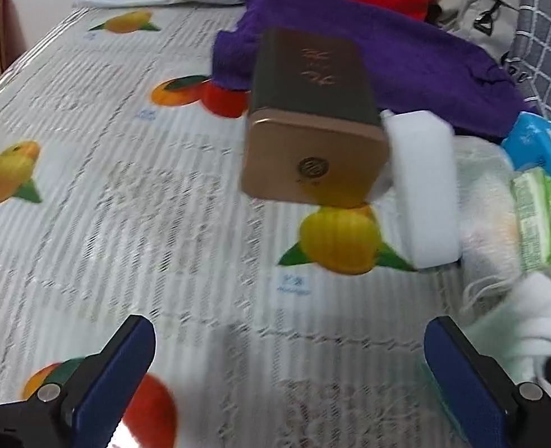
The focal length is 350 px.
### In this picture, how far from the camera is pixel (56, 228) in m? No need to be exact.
I'd estimate 0.18 m.

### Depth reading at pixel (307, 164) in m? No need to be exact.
It's roughly 0.19 m from the lens.

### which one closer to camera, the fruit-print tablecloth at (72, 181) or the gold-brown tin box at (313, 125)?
The gold-brown tin box is nearer.

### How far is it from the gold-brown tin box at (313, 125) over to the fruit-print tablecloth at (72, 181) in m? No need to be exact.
Approximately 0.16 m.

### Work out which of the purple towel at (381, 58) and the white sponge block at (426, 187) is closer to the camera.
The white sponge block is closest.

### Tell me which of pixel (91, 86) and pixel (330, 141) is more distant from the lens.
Pixel (91, 86) is the more distant one.

